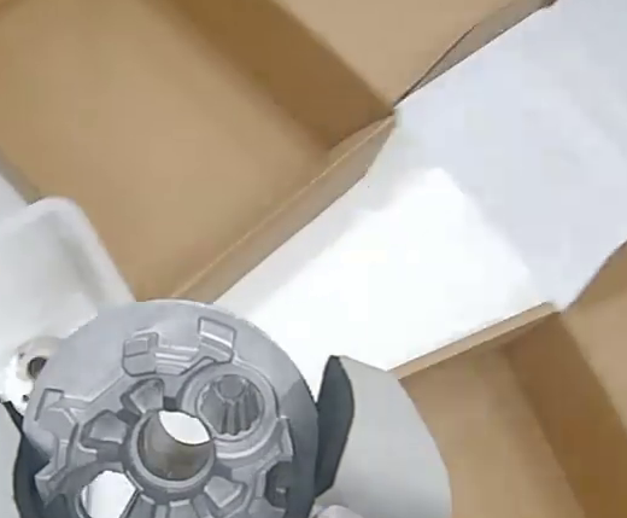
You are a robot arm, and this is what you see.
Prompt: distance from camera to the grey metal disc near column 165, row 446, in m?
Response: approx. 0.103 meters

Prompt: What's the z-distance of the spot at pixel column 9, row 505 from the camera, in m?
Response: approx. 0.082 meters

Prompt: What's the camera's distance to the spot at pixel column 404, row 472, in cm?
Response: approx. 9.6 centimeters

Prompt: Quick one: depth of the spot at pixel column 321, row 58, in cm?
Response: approx. 44.1 centimeters

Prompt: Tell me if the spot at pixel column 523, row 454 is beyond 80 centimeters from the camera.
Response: nope

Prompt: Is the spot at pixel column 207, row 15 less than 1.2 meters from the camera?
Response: yep

